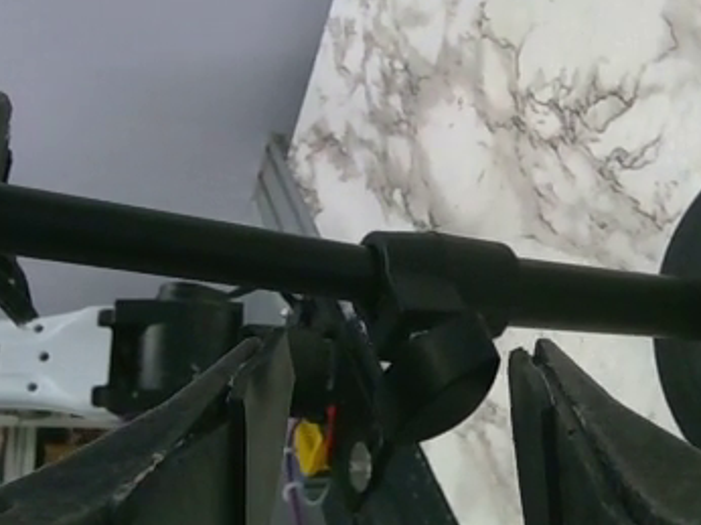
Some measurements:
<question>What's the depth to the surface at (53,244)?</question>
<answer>14.9 cm.</answer>
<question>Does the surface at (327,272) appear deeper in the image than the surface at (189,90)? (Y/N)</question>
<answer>N.</answer>
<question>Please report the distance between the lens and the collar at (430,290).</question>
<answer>15.4 cm.</answer>
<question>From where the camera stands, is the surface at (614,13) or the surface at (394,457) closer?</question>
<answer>The surface at (614,13).</answer>
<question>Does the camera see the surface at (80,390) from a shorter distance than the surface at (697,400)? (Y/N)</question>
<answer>N.</answer>
